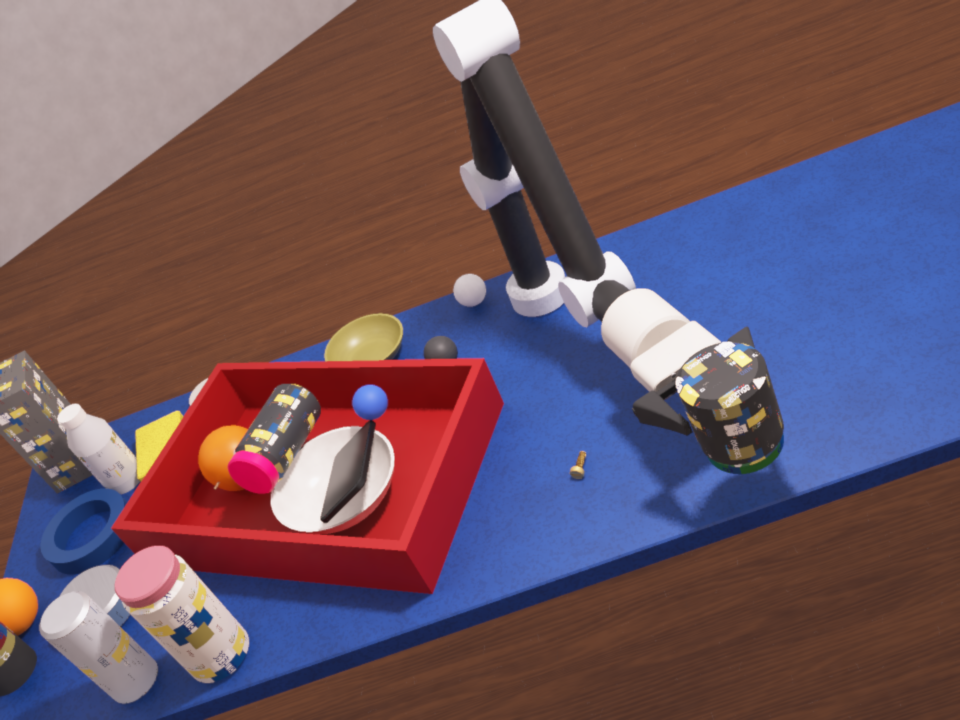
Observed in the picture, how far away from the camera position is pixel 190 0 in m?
3.937

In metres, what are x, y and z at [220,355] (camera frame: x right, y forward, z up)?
(-0.733, 2.789, 0.013)

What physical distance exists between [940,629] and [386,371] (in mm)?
1025

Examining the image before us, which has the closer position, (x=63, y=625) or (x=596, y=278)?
(x=63, y=625)

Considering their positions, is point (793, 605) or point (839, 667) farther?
point (793, 605)

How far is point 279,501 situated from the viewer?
1.110 meters

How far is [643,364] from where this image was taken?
0.942 m

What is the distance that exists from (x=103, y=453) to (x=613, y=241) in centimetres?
70.7

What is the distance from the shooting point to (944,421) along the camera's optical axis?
3.098ft

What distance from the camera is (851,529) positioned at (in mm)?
1752

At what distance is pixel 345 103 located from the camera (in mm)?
3738

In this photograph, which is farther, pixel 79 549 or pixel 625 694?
pixel 625 694

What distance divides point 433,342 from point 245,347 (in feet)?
5.495

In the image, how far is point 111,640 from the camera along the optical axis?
97.1cm

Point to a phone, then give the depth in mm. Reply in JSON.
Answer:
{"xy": [348, 471], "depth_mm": 1057}

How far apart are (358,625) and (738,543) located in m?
1.008

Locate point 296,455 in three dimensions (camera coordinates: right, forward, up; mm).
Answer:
(-213, 1146, -111)

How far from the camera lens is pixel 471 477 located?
1078 millimetres
